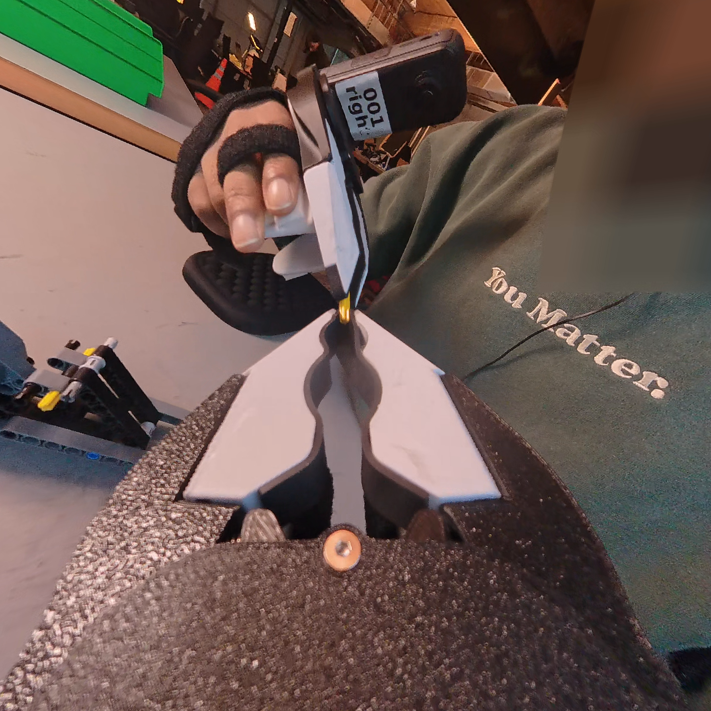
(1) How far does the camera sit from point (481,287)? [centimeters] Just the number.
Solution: 27
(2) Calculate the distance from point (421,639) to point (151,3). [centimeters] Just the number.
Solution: 426
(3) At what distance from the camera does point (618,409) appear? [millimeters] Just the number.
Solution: 191
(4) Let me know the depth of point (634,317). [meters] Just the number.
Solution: 0.20
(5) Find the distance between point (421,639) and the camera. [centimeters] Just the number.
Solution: 4
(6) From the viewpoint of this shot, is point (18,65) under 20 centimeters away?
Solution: no
